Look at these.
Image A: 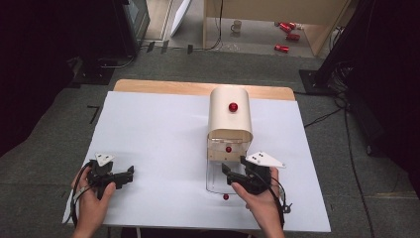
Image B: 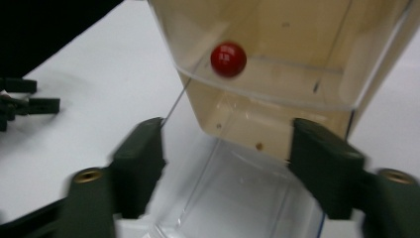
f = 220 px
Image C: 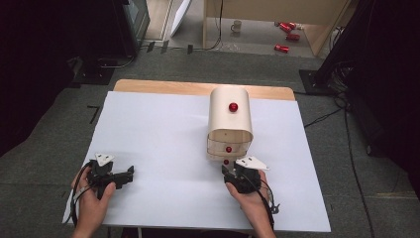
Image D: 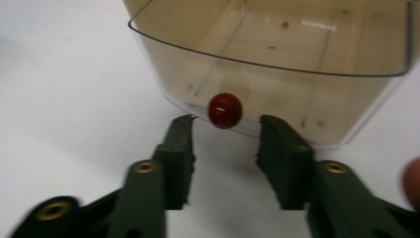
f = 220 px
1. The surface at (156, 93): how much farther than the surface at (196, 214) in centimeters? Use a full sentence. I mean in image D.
How much farther the surface at (156, 93) is than the surface at (196, 214) from the camera: 6.1 centimetres.
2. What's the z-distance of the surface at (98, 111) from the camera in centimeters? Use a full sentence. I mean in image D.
Seen from the camera, the surface at (98, 111) lies at a depth of 19.5 centimetres.
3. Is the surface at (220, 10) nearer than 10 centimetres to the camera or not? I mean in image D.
No
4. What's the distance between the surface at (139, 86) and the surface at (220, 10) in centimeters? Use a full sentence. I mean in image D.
The actual distance between the surface at (139, 86) and the surface at (220, 10) is close to 12.0 centimetres.
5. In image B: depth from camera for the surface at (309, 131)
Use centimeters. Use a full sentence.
The surface at (309, 131) lies at roughly 8.5 centimetres from the camera.
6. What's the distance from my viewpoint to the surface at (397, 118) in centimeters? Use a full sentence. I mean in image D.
From the lens, the surface at (397, 118) is about 14.9 centimetres away.
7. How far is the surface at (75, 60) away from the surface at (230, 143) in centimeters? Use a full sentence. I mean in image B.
From the surface at (75, 60) to the surface at (230, 143) it is 38.2 centimetres.
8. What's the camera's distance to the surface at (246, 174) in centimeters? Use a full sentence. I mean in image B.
Along the camera's viewing axis, the surface at (246, 174) is 20.9 centimetres out.
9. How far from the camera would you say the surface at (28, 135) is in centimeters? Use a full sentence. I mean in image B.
The z-distance from the camera to the surface at (28, 135) is 31.7 centimetres.
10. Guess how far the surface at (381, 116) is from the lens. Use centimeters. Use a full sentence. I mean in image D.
Relative to the camera, the surface at (381, 116) sits at a depth of 15.1 centimetres.
